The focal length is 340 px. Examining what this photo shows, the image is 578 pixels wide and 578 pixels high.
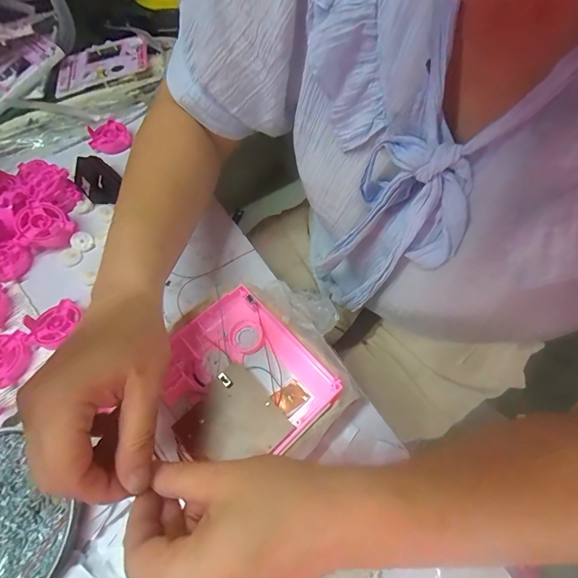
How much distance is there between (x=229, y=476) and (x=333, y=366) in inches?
4.96

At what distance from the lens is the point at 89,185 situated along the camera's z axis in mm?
419

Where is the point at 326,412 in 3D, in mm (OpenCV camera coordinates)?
(30, 98, 266)

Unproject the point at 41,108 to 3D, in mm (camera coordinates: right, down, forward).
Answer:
(-369, -269, 502)

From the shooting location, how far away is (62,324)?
0.34m

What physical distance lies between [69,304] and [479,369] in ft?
1.47

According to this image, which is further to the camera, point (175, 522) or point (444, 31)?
point (175, 522)

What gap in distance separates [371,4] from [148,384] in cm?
25.4

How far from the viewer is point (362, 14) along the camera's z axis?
7.66 inches

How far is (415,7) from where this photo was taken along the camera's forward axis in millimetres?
175

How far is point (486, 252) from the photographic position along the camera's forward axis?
7.90 inches

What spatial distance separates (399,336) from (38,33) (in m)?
0.71

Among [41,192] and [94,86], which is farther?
[94,86]

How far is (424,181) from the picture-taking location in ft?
0.67

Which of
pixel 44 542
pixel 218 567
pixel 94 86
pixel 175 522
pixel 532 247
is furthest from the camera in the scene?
pixel 94 86

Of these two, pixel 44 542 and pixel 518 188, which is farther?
pixel 44 542

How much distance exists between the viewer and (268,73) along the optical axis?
0.26 metres

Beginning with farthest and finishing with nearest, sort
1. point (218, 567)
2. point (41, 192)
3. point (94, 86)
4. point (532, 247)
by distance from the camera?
point (94, 86)
point (41, 192)
point (532, 247)
point (218, 567)

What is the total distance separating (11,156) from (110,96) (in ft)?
0.53

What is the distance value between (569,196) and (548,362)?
28.7 cm

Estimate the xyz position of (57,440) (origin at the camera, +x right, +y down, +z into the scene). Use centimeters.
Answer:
(-11.4, 7.5, 16.6)

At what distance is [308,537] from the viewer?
0.17m

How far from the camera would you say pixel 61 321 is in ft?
1.12
